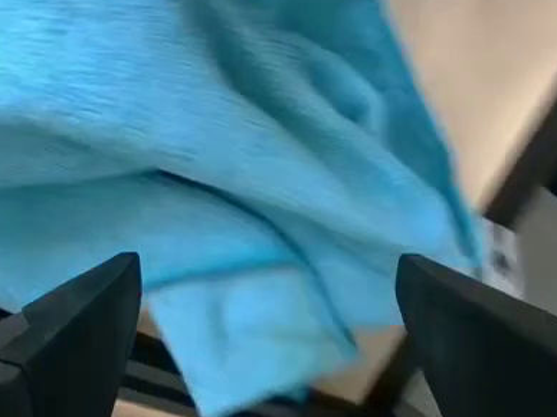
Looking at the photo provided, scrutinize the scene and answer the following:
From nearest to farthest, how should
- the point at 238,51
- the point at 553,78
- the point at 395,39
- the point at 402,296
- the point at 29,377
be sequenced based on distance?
the point at 29,377, the point at 402,296, the point at 238,51, the point at 395,39, the point at 553,78

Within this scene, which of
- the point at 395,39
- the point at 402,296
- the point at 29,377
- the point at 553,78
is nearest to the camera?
the point at 29,377

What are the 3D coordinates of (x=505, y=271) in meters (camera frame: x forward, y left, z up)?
(0.210, -0.097, -0.027)

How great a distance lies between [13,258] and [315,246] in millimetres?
101

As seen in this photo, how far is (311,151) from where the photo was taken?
0.149 meters

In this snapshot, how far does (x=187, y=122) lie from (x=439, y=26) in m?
0.120

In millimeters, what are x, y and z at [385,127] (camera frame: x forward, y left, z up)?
(176, -39, 30)

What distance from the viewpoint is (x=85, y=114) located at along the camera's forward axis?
11.3 cm

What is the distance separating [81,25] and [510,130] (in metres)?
0.181

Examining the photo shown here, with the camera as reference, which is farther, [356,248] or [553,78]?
[553,78]

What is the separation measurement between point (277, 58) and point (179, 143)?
0.048 m

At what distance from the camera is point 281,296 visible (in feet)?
0.548

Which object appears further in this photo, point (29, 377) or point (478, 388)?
point (478, 388)

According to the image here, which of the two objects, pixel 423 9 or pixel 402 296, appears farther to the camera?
pixel 423 9

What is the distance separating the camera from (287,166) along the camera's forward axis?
0.136 metres

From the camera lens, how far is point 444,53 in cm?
19.3

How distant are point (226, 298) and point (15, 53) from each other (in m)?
0.101

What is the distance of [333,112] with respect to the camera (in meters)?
0.150

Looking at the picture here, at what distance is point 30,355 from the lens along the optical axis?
0.058m

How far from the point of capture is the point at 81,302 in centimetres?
7.4

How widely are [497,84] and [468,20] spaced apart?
31 mm

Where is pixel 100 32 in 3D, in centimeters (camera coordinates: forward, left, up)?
(11.7, 4.7, 4.6)

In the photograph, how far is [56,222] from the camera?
0.479 ft
